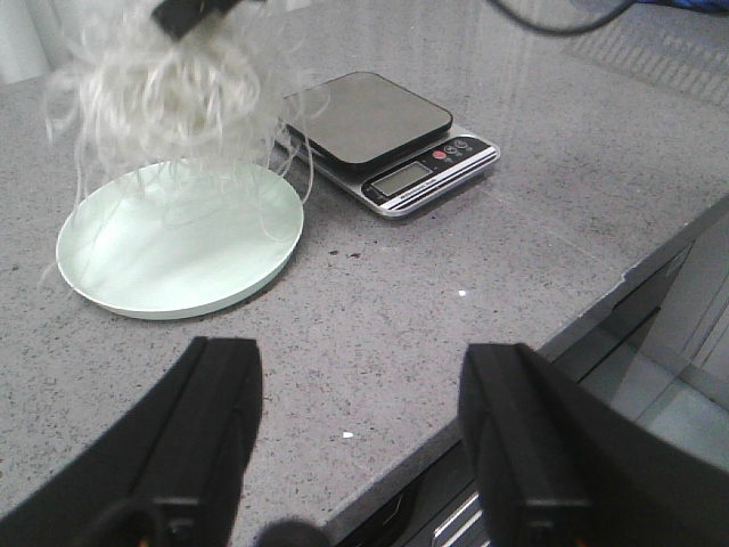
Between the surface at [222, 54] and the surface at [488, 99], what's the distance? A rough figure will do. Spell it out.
Thirty-eight centimetres.
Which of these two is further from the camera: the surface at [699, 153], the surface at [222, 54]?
The surface at [699, 153].
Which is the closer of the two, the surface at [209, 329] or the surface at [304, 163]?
The surface at [209, 329].
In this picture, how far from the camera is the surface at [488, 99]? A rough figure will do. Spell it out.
Sixty-three centimetres.
